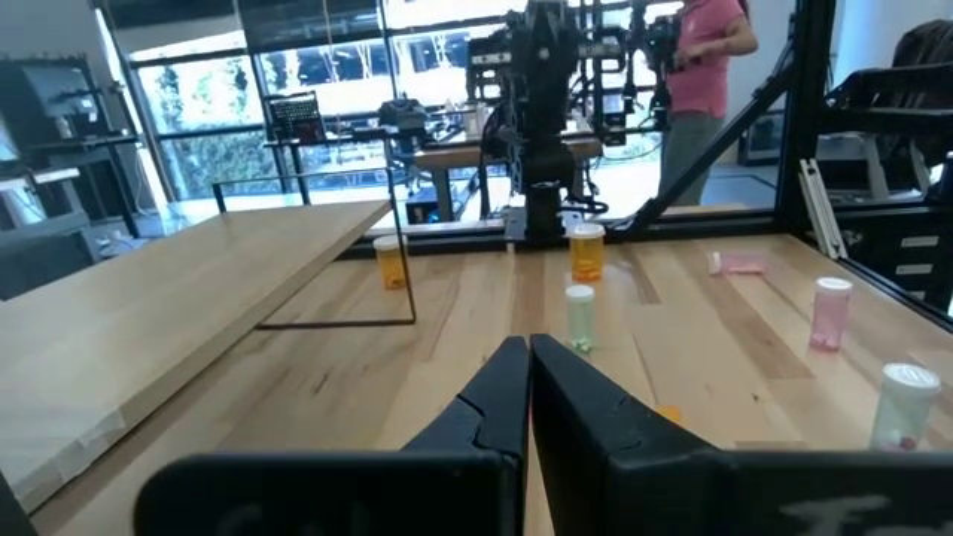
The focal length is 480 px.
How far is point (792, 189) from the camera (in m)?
0.687
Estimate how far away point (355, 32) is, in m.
3.701
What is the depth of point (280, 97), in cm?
387.2
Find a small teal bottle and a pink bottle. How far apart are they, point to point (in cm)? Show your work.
Small teal bottle: at (581, 295), depth ≈ 47.3 cm
Pink bottle: at (831, 298), depth ≈ 41.0 cm
Difference in the image plane ≈ 20.3 cm
Depth difference = 47.3 − 41.0 = 6.3 cm
Distance = √(difference in the image plane² + depth difference²) = √(20.3² + 6.3²) = 21.3 cm
